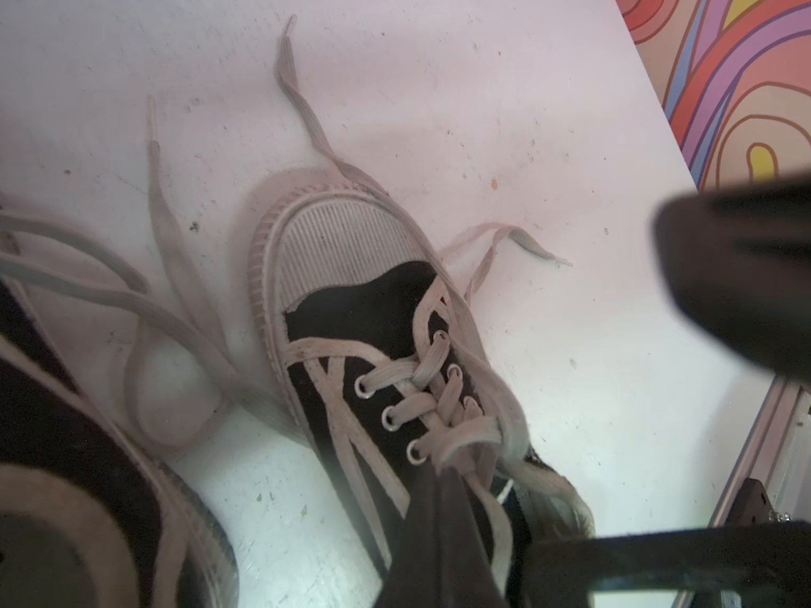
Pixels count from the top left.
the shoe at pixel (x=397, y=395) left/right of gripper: Left.
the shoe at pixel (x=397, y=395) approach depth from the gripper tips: 4.9cm.
